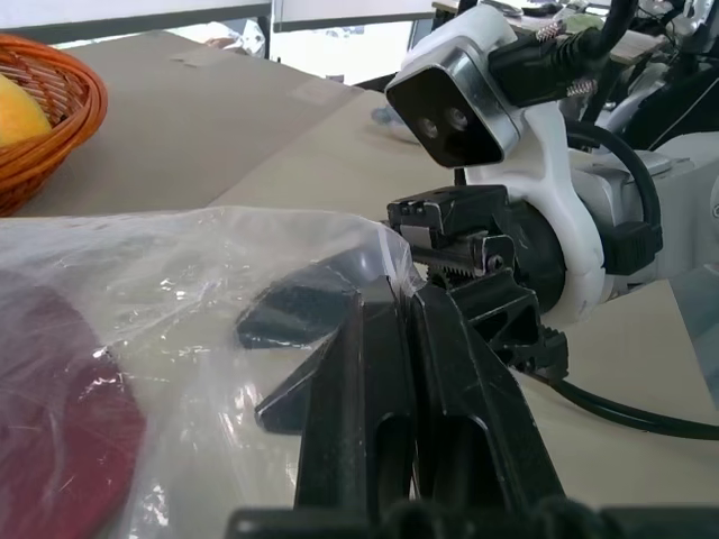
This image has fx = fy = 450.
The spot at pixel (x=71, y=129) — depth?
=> ~11.1 inches
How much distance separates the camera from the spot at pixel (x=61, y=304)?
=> ~7.6 inches
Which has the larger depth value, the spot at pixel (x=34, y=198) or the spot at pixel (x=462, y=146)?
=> the spot at pixel (x=34, y=198)
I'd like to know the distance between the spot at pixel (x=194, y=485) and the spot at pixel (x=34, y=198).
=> ~9.9 inches
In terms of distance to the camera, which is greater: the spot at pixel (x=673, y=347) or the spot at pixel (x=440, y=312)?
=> the spot at pixel (x=673, y=347)
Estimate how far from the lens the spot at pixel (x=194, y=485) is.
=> ~6.0 inches
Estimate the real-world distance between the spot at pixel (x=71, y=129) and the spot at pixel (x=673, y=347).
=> ~16.7 inches
